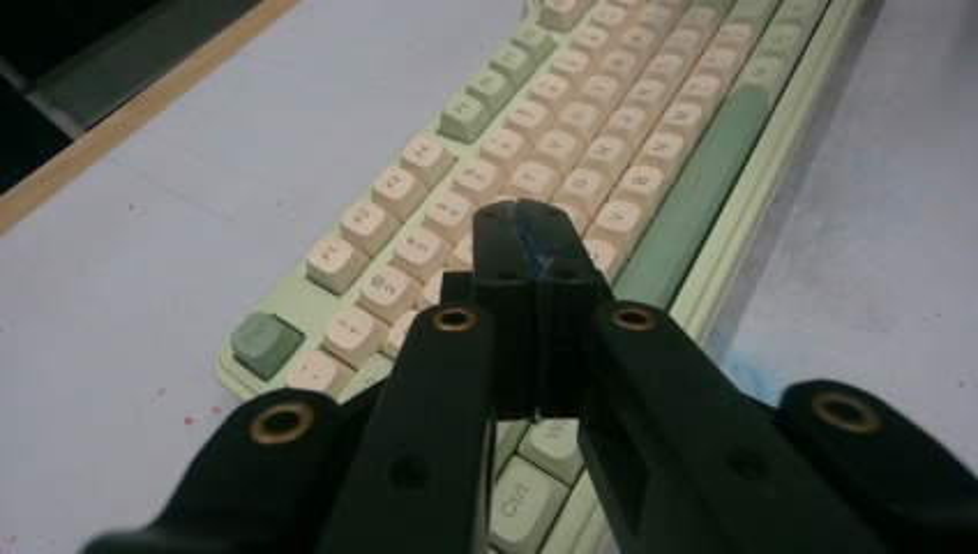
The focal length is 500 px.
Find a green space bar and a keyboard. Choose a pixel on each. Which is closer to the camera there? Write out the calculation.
Green space bar: pixel (649, 280), depth ≈ 15.9 cm
Keyboard: pixel (626, 118), depth ≈ 20.0 cm
Comparison: 15.9 < 20.0
Answer: green space bar
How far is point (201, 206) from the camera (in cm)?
28.3
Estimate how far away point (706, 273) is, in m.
0.163
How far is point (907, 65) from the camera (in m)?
0.223
